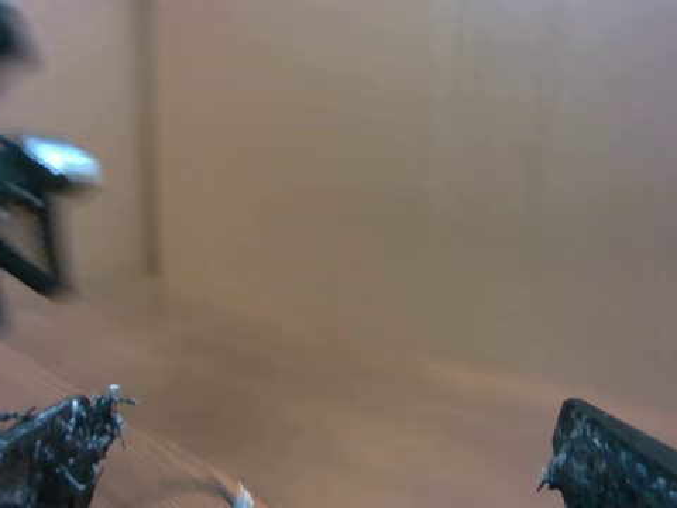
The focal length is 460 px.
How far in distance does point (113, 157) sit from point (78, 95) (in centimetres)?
14.3

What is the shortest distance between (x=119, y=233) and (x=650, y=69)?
3.365 ft

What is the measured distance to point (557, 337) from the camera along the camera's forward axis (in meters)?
0.597

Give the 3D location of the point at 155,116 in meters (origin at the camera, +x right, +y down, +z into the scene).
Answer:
(-0.391, -0.294, 0.970)

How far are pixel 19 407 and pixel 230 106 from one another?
1.899ft

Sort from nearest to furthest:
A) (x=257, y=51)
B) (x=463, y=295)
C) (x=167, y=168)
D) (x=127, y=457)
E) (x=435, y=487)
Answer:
(x=435, y=487)
(x=127, y=457)
(x=463, y=295)
(x=257, y=51)
(x=167, y=168)

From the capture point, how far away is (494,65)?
22.77 inches

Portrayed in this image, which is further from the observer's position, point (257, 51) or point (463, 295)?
point (257, 51)

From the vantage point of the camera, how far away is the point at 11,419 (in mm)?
492

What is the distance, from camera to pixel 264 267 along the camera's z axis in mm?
862

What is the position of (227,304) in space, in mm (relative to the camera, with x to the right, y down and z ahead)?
(-202, 91, 832)

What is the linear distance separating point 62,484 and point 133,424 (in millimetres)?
462

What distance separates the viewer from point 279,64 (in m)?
0.764

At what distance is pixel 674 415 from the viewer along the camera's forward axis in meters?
0.501

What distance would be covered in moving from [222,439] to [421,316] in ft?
1.161

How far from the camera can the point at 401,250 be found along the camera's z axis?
2.296ft

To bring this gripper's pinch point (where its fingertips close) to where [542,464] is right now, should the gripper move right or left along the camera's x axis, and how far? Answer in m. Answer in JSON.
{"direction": "right", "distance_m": 0.191}

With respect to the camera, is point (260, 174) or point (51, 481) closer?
point (51, 481)

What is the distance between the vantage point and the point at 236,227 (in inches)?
34.88

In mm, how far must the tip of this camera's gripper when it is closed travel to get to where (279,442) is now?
399

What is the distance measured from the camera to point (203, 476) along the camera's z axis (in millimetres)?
410

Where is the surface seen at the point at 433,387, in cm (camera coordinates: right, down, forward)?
(11.6, 16.2, 55.8)

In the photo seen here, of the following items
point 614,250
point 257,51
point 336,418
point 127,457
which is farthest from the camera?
point 257,51

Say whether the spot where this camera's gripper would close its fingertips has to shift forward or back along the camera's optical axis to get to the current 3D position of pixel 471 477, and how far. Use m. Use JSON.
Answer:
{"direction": "forward", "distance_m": 0.317}

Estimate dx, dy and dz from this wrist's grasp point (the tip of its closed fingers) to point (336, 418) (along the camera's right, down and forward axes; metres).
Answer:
(-0.001, 0.145, 0.404)

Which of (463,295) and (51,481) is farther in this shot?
(463,295)

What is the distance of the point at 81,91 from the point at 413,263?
0.759 m
